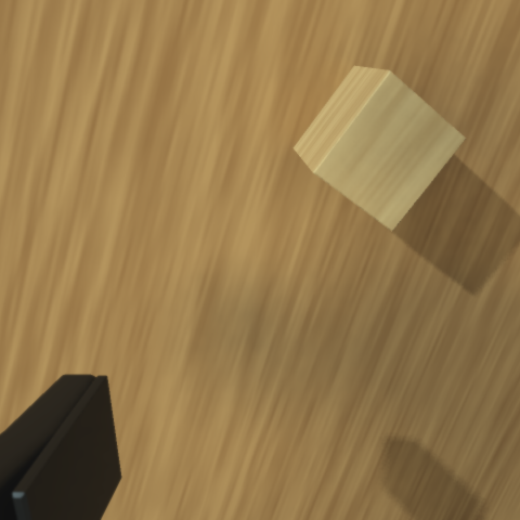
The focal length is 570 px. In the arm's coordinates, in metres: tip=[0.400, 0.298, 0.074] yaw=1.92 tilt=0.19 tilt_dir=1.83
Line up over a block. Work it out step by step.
Block: pixel (378, 144)
Where the gripper would land: (277, 266)
Error right in the picture ≈ 0.023 m
Error up in the picture ≈ 0.046 m
Picture right, in the arm's axes = (cos(yaw), sin(yaw)) = (cos(1.92), sin(1.92)) = (-0.342, 0.940)
Picture up, in the arm's axes = (-sin(yaw), cos(yaw)) = (-0.940, -0.342)
Move = error right × picture right + error up × picture up = 0.023 × (-0.342, 0.940) + 0.046 × (-0.940, -0.342) = (-0.051, 0.006) m
Goal = tip + move = (0.400, 0.298) + (-0.051, 0.006) = (0.349, 0.304) m
Length of the move = √((-0.051)² + 0.006²) = 0.051 m
Lined up already (within 0.02 m)? 0.051 ≥ 0.02, so no
